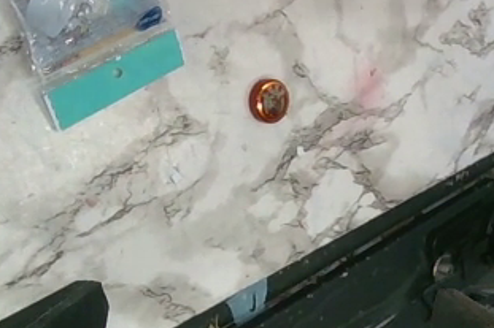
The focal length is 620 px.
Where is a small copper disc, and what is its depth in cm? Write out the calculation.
Pixel: (269, 95)
Edge pixels: (269, 80), (269, 122)
Size in pixels = 122 − 80 = 42 px
True size ≈ 2.5 cm
Distance from the camera = focal length × true size / size in pixels = 620 × 2.5 / 42 = 36.9 cm
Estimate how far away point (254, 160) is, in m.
0.377
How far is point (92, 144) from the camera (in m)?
0.306
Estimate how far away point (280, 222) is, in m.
0.403
